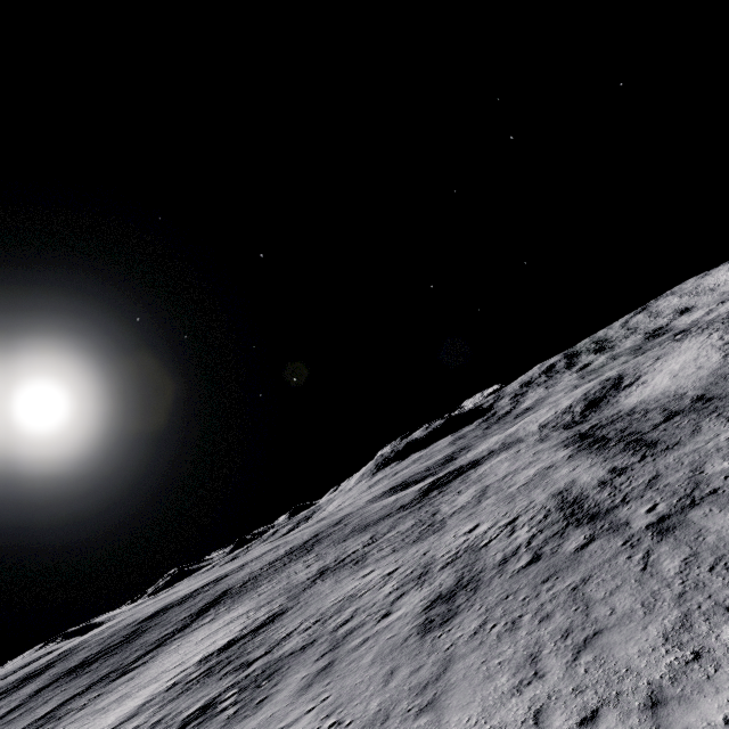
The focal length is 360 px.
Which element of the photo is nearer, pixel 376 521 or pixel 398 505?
pixel 376 521

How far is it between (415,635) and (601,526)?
824cm

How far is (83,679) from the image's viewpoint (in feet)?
119

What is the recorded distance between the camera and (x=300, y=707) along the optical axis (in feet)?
39.9

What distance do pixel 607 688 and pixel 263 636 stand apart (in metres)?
22.1

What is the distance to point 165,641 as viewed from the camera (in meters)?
35.6

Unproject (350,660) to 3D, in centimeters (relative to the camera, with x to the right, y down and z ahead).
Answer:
(-54, 1123, 1384)

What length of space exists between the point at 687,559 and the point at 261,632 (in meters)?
24.2

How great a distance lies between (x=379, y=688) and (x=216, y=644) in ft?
71.6

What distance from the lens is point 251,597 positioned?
3612 cm

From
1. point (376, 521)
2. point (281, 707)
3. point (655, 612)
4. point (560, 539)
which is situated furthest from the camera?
point (376, 521)

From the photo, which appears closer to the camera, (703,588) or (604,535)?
(703,588)

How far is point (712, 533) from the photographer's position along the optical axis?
1030cm

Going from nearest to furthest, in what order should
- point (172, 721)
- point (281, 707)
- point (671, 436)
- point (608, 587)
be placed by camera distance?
point (608, 587) < point (281, 707) < point (172, 721) < point (671, 436)

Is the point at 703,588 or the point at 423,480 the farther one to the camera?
the point at 423,480

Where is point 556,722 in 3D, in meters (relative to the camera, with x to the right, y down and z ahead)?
(3.55, 6.63, 6.75)

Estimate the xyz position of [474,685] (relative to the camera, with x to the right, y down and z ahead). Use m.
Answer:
(2.70, 7.89, 8.97)

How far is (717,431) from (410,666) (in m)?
18.6

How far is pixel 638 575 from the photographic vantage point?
10.1 metres

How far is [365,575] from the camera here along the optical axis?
24.5 meters

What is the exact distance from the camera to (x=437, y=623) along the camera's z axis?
1316 cm

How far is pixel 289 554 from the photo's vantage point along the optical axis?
160 feet

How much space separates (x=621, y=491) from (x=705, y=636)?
35.7ft
